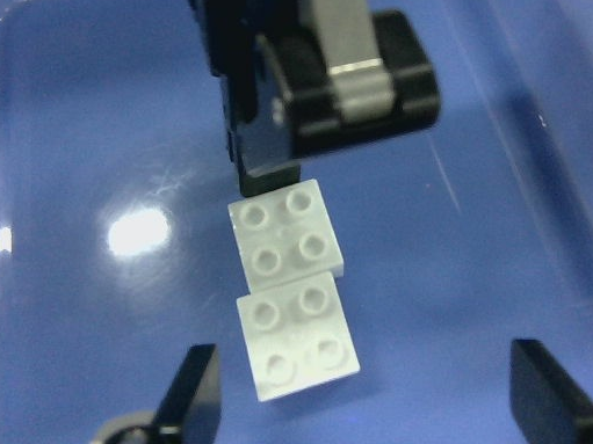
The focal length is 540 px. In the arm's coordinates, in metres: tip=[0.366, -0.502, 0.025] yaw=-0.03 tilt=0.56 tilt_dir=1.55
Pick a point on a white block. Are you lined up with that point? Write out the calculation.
White block: pixel (295, 330)
Going straight down, the gripper lands at: (361, 361)
Gap right in the image: about -0.019 m
Gap up in the image: about 0.008 m
Image right, in the arm's axes = (cos(yaw), sin(yaw)) = (cos(-0.03), sin(-0.03)) = (1.000, -0.030)
Image up, in the arm's axes = (-sin(yaw), cos(yaw)) = (0.030, 1.000)
Move = gap right * image right + gap up * image up = -0.019 * (1.000, -0.030) + 0.008 * (0.030, 1.000) = (-0.019, 0.009) m
New position = tip + move = (0.366, -0.502) + (-0.019, 0.009) = (0.347, -0.493) m
Length of the move = sqrt((-0.019)^2 + 0.009^2) = 0.021 m
Lined up (within 0.02 m)? 0.021 >= 0.02, so no
